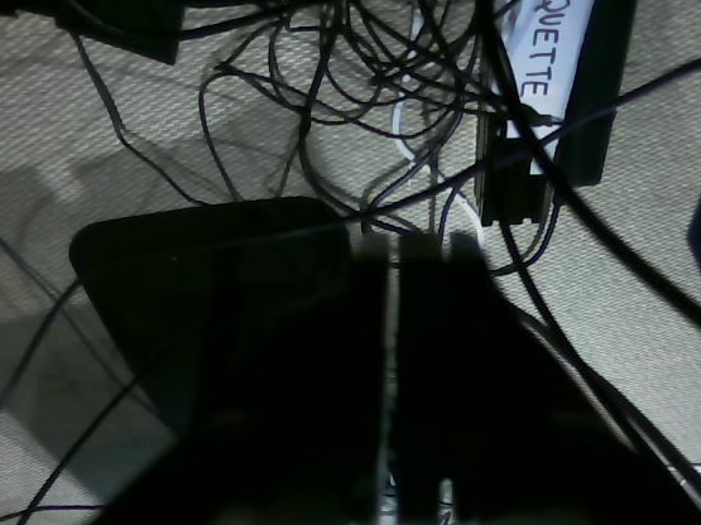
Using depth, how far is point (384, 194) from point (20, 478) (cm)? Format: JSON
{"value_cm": 69.4}

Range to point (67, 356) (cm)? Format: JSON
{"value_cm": 84.4}

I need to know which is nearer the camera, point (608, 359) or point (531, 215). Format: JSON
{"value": "point (531, 215)"}

